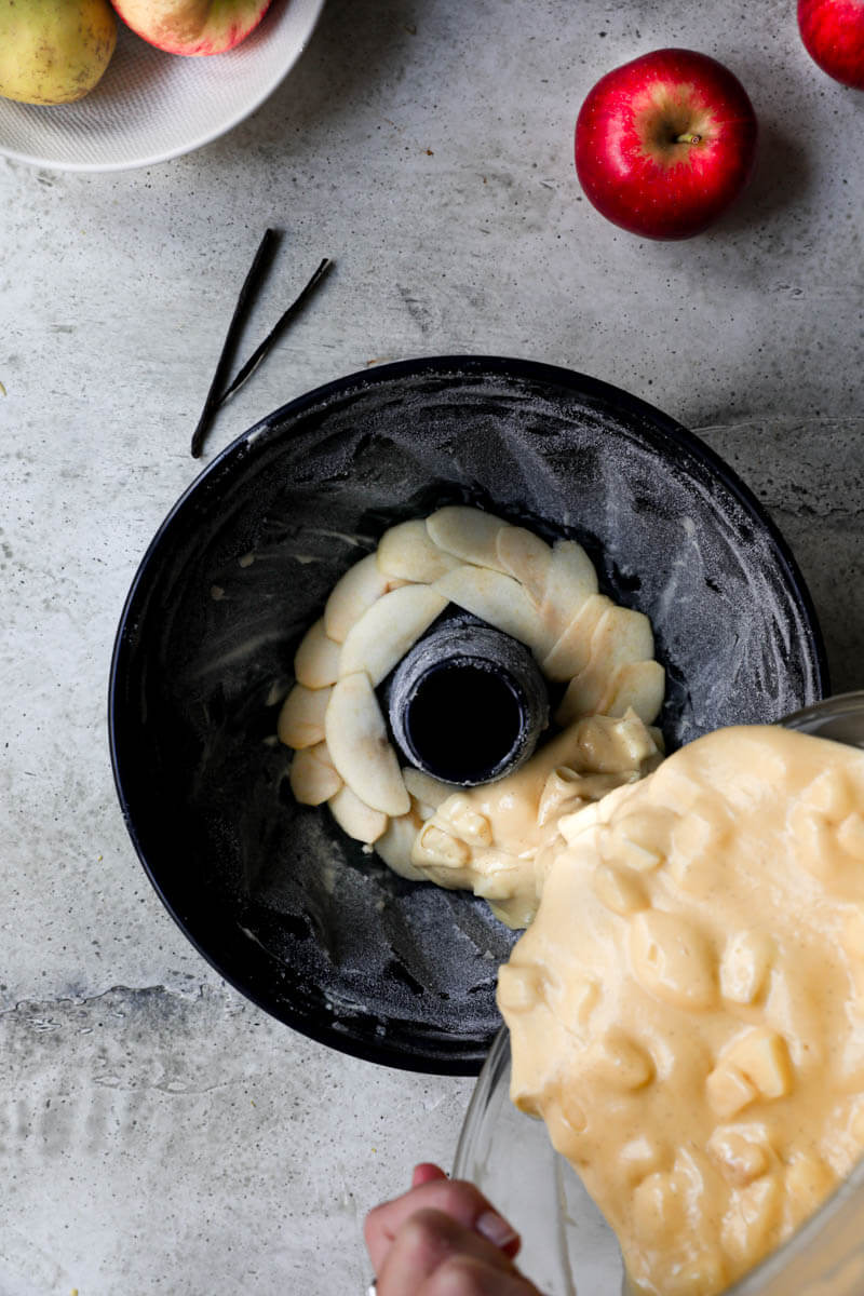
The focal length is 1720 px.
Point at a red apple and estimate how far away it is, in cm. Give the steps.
Location: (666, 143)
Edge pixels: (621, 226), (712, 58)
Size in the image = √((712 − 621)² + (226 − 58)²) = 191 px
True size ≈ 7.4 cm
Depth = focal length × true size ÷ size in the image = 1720 × 7.4 ÷ 191 = 66.6 cm
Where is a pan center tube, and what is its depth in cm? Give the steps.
Location: (468, 704)
Edge pixels: (463, 786), (470, 621)
Size in the image = √((470 − 463)² + (786 − 621)²) = 165 px
True size ≈ 6.3 cm
Depth = focal length × true size ÷ size in the image = 1720 × 6.3 ÷ 165 = 65.7 cm
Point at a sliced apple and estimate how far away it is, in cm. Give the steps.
Location: (364, 745)
Edge pixels: (341, 679), (389, 814)
Size in the image = √((389 − 341)² + (814 − 679)²) = 143 px
True size ≈ 5.6 cm
Depth = focal length × true size ÷ size in the image = 1720 × 5.6 ÷ 143 = 67.4 cm
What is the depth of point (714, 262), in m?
0.71
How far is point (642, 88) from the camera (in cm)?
67.0
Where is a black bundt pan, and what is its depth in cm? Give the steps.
Location: (286, 575)
Edge pixels: (177, 921), (644, 403)
Size in the image = √((644 − 177)² + (921 − 403)²) = 697 px
True size ≈ 26.1 cm
Depth = focal length × true size ÷ size in the image = 1720 × 26.1 ÷ 697 = 64.4 cm
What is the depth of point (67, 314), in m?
0.71
